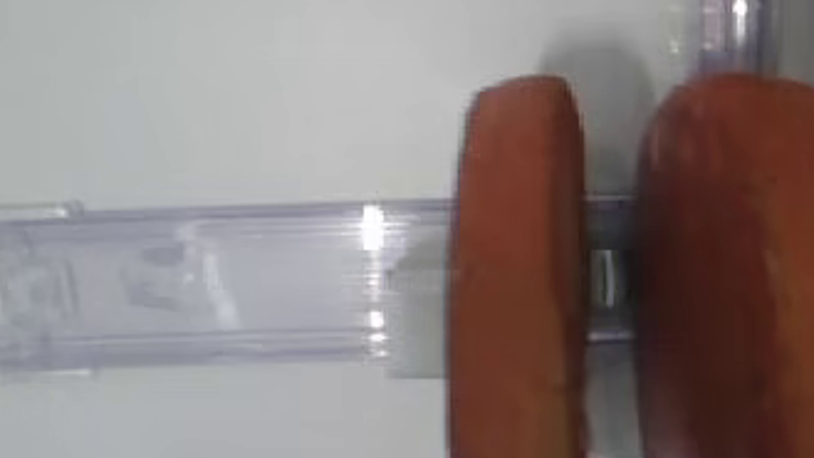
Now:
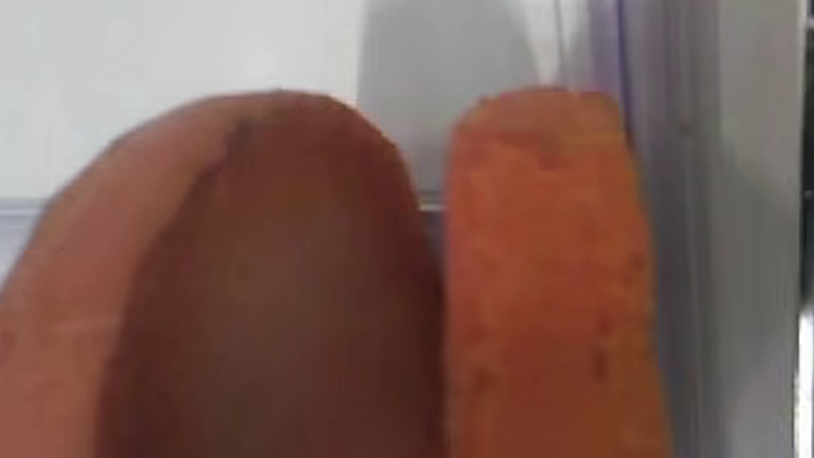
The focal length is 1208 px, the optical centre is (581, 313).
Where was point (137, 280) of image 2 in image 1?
[552, 146]
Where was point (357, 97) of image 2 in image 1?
hidden
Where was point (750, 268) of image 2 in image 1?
hidden
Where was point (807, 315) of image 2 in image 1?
out of view
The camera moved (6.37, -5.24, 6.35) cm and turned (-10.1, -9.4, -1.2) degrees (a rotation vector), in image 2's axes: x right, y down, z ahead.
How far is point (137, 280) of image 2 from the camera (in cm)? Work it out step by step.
In image 1: (552, 146)
Lens distortion: small
With the camera's turn undone = (552, 146) rotated by (10.1, 9.4, 1.2) degrees = (761, -81)
Shift in x = 761 - 137 = 624 px
Pixels from centre = 761 - 581 = 180 px
Depth = (focal length * move right - pixels from centre * move ahead) / shift = (1208 * 6.37 - 180 * 6.35) / 624 = (7694.96 - 1143) / 624 = 6551.96 / 624 = 10.5 cm
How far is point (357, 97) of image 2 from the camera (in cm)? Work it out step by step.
In image 1: hidden, so can't triangulate
Estimated depth ~ 17.9 cm
